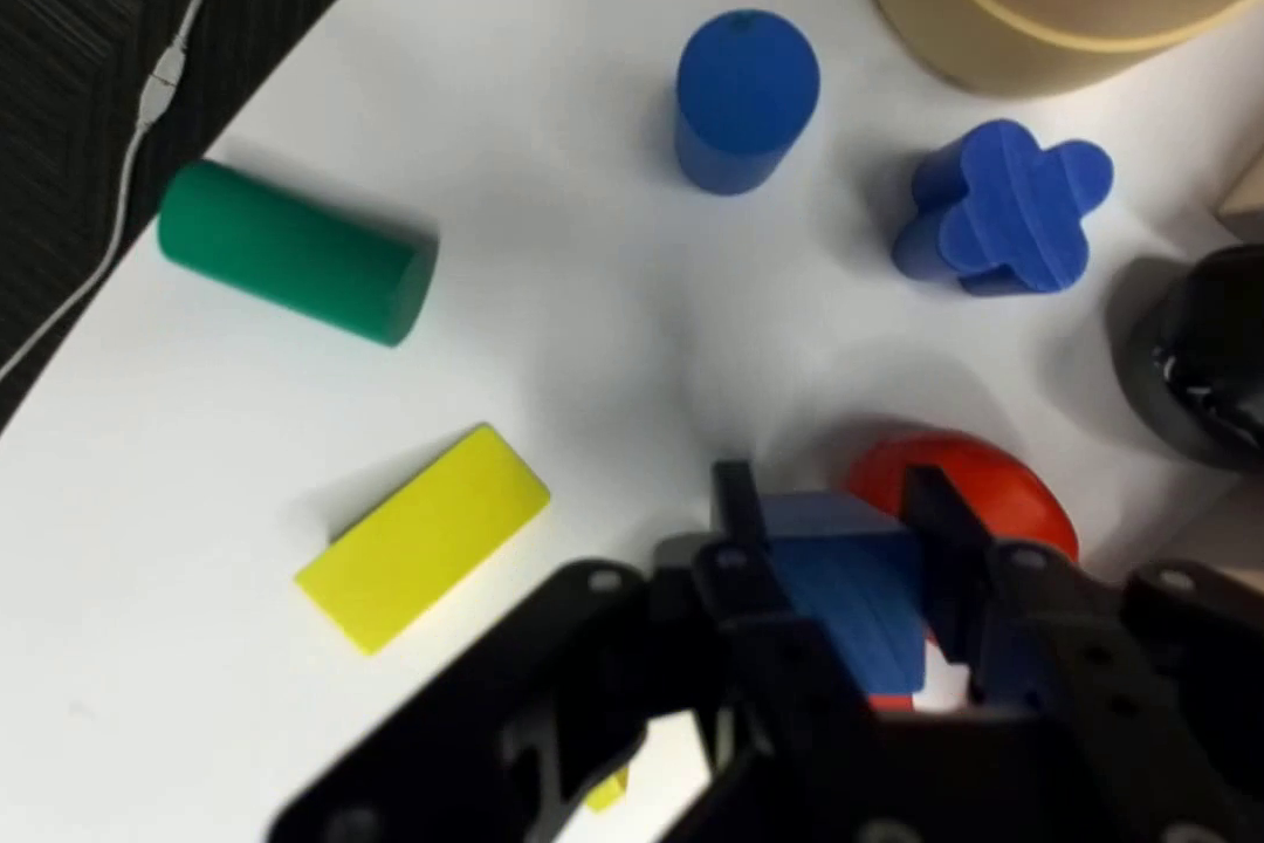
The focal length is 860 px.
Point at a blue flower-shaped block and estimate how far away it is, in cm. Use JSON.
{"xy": [1012, 212], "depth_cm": 19.9}
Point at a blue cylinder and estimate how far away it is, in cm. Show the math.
Pixel: (747, 98)
Edge pixels: (675, 103), (816, 103)
Span in the image = 816 - 675 = 141 px
True span ~ 2.8 cm
Distance from the camera = focal length * true span / span in the image = 860 * 2.8 / 141 = 17.1 cm
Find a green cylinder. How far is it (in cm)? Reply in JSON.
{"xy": [293, 251], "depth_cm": 21.8}
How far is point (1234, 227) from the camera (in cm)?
23.4
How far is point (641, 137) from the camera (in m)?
0.234
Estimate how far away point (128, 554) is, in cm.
24.9
